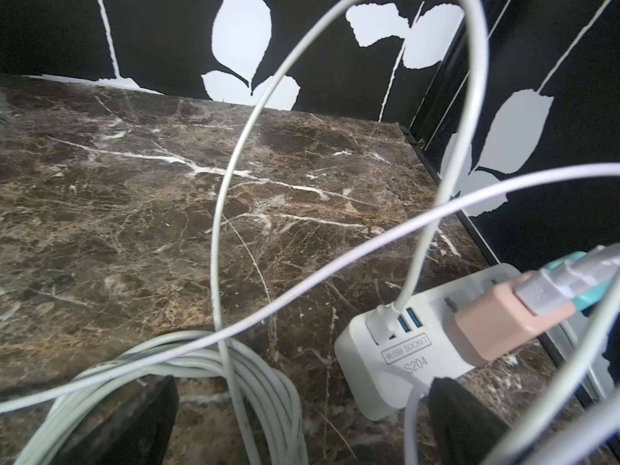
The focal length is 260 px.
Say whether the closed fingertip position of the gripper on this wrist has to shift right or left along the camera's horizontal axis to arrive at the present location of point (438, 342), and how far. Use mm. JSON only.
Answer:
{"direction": "right", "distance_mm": 78}

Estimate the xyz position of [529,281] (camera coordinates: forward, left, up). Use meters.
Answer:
(0.125, -0.101, -0.021)

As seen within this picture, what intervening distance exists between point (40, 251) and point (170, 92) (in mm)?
273

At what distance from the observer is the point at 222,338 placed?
139 millimetres

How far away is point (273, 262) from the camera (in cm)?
20.6

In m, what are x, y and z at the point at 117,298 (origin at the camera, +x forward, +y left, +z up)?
(0.164, 0.126, -0.040)

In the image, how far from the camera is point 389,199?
0.29 metres

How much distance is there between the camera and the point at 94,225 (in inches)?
7.69

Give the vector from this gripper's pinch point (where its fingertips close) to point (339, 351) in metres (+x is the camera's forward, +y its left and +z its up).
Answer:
(0.070, -0.022, -0.018)

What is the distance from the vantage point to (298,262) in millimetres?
211

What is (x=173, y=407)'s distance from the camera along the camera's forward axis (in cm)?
9.1

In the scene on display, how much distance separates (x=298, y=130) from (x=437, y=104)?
23.9 cm

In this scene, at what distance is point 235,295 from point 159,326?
49mm

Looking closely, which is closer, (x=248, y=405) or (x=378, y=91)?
(x=248, y=405)

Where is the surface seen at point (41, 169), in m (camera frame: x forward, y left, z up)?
(0.220, 0.237, 0.051)

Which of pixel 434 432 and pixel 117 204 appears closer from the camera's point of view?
pixel 434 432

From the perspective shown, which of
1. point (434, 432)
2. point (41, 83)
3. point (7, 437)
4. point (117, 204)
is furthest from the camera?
point (41, 83)

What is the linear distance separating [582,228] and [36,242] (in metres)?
0.47

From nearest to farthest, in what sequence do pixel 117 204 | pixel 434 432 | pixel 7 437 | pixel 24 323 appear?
pixel 434 432
pixel 7 437
pixel 24 323
pixel 117 204

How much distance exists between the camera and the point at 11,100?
0.900 ft

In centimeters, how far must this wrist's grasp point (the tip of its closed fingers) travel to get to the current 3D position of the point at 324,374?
7.4

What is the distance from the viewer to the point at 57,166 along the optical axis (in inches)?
8.87

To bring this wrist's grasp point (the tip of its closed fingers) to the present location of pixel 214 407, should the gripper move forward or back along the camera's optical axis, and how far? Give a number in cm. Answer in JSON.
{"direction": "forward", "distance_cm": 4.4}

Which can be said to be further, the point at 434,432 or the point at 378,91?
the point at 378,91

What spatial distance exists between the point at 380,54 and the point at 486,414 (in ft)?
1.40

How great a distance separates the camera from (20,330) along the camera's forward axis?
142mm

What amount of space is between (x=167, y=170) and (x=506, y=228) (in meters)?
0.40
